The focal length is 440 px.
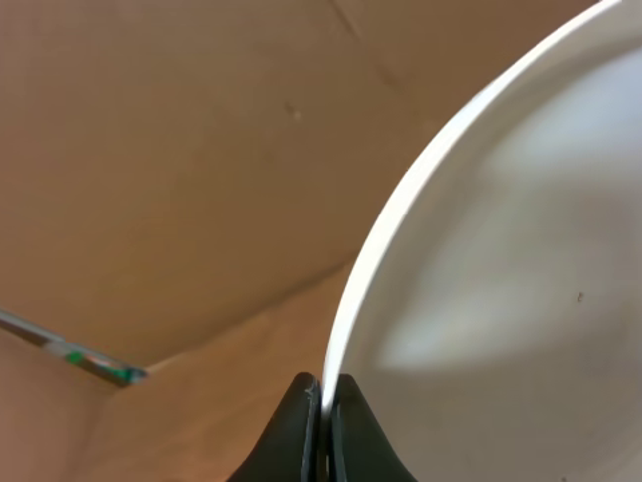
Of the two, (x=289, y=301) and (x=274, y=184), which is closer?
(x=274, y=184)

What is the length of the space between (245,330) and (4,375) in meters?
0.509

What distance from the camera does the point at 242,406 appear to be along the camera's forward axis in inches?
23.83

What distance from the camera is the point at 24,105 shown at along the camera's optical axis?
46.4cm

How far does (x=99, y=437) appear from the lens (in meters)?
0.839

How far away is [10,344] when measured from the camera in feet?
2.813

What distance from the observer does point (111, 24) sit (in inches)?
16.02

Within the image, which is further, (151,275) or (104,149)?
(151,275)

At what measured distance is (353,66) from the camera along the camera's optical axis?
0.436 m

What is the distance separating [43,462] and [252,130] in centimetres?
77.8

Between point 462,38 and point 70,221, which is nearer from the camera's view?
point 462,38

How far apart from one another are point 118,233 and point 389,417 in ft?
1.885

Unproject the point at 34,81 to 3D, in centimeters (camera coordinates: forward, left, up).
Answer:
(44.6, 29.6, 16.5)

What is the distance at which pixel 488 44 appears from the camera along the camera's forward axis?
0.424m

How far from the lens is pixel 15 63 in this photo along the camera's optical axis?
433 mm

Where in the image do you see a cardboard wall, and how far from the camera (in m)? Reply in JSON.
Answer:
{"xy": [95, 159], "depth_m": 0.513}

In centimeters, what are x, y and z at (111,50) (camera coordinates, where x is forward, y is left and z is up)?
(42.4, 20.5, 18.7)
